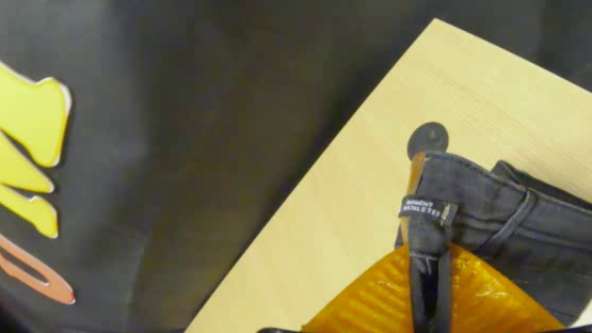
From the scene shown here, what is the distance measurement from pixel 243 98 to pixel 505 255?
0.37 m

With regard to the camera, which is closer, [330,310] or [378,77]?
[330,310]

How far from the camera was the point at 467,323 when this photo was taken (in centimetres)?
8.2

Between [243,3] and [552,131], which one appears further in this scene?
[243,3]

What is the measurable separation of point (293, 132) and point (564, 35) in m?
0.55

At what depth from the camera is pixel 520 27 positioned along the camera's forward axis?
41.3 centimetres

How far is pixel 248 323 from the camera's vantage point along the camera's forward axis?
0.59m

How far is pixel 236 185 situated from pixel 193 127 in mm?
131

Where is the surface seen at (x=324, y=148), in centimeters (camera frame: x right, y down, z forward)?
(4.6, -3.2, 54.8)

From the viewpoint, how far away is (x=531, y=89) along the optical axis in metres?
0.27

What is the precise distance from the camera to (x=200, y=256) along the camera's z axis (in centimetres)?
61.6

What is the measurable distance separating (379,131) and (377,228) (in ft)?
0.48

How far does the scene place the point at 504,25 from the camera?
414 mm

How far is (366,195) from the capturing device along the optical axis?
1.412 feet

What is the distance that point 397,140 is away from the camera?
412 mm

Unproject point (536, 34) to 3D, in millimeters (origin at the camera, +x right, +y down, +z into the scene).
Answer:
(385, -242, 418)

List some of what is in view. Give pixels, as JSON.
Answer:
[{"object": "jeans", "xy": [538, 221]}]

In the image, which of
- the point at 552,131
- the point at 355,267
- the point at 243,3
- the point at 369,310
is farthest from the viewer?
the point at 355,267
